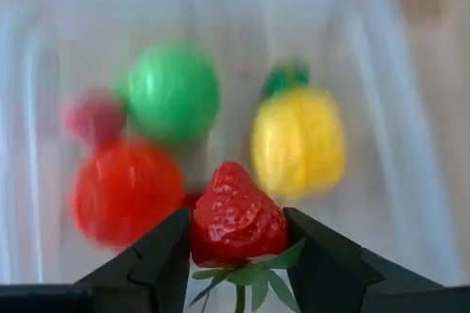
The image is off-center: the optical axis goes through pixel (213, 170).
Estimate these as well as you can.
Q: What is the camera-relative position of the green ball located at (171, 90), in inches, with the axes x right, y down, z forward?
A: (-0.8, -1.5, 5.8)
